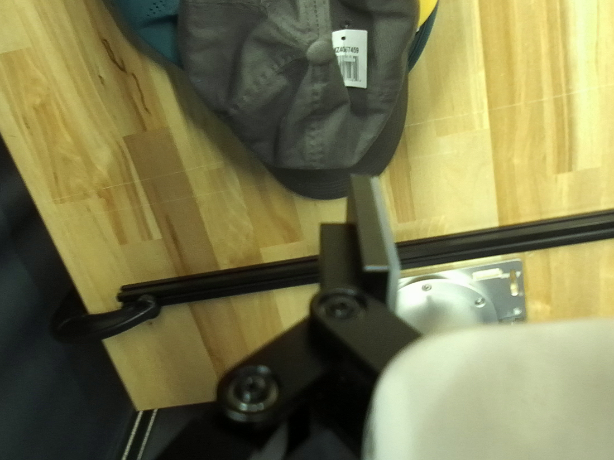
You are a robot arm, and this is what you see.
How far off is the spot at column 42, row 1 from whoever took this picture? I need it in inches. Its depth is about 18.5 inches.
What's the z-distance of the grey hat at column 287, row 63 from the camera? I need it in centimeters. Maybe 36.3 centimeters.
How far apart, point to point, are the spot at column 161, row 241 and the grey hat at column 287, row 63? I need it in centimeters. 27.6 centimeters
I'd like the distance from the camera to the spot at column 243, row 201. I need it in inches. It's roughly 21.7 inches from the lens.
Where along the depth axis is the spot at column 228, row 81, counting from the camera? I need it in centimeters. 38.7 centimeters.
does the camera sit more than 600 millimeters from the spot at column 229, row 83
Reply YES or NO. NO
